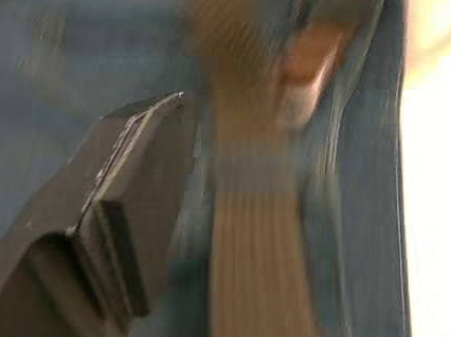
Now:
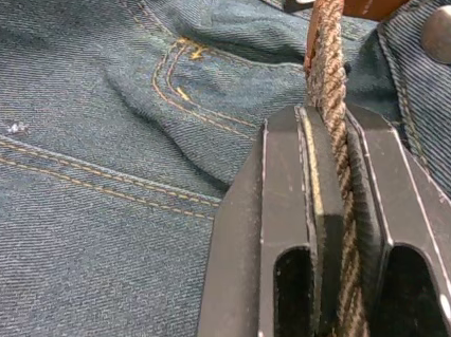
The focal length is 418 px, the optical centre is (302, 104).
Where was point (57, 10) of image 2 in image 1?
out of view
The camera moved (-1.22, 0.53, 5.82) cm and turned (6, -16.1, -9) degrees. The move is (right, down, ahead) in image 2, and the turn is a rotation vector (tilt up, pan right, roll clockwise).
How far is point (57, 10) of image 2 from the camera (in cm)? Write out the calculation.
In image 1: out of view, so can't triangulate
Depth by eye ≈ 16.3 cm
